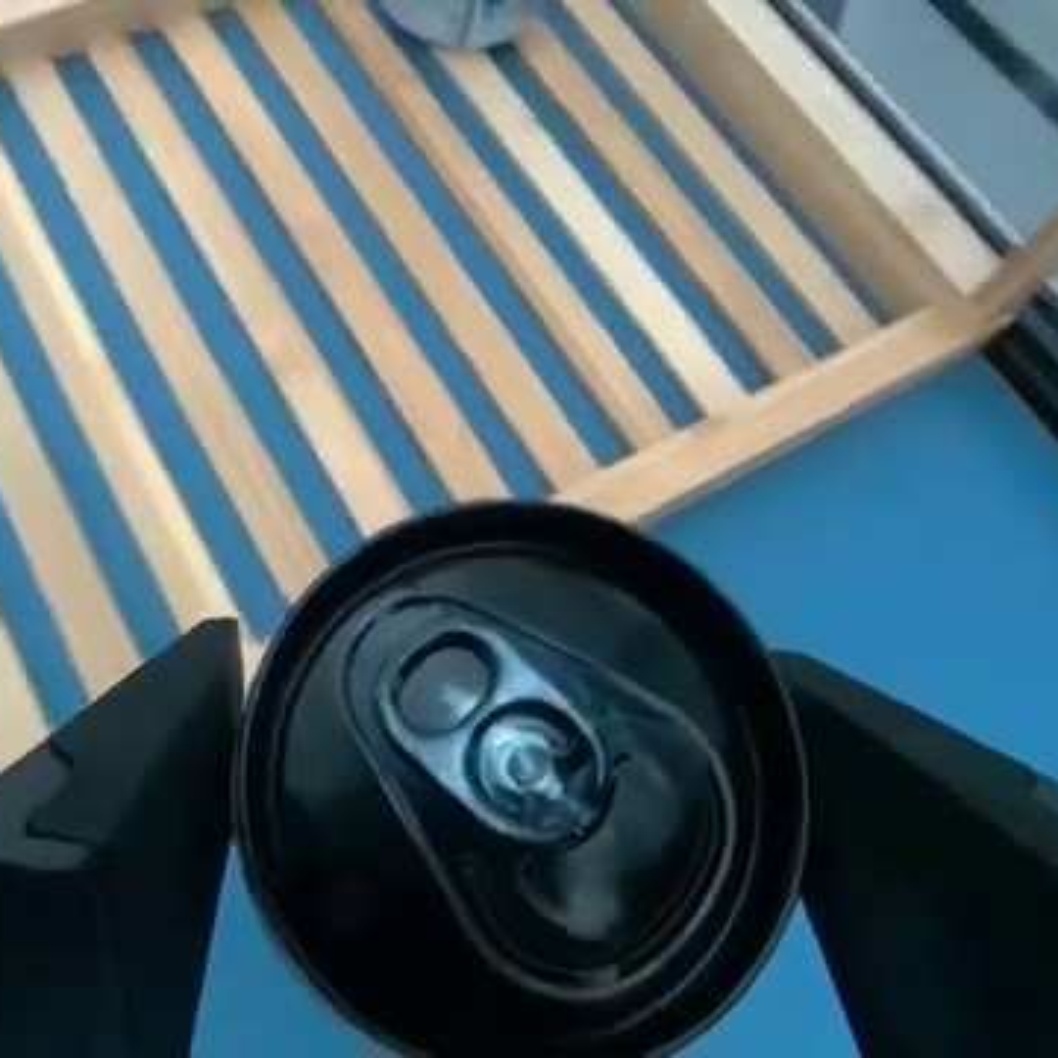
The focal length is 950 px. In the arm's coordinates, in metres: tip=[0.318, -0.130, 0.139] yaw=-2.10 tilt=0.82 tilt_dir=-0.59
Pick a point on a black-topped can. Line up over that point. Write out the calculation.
Black-topped can: at (515, 771)
Where the gripper would land: (536, 693)
Gap right in the picture ≈ -0.005 m
Gap up in the picture ≈ -0.012 m
Picture right, in the arm's axes = (cos(yaw), sin(yaw)) = (cos(-2.10), sin(-2.10)) = (-0.505, -0.863)
Picture up, in the arm's axes = (-sin(yaw), cos(yaw)) = (0.863, -0.505)
Move = gap right × picture right + gap up × picture up = -0.005 × (-0.505, -0.863) + (-0.012) × (0.863, -0.505) = (-0.008, 0.010) m
Goal = tip + move = (0.318, -0.130) + (-0.008, 0.010) = (0.310, -0.120) m
Length of the move = √((-0.008)² + 0.010²) = 0.013 m
Lined up to begin with (within 0.02 m)? 0.013 < 0.02, so yes
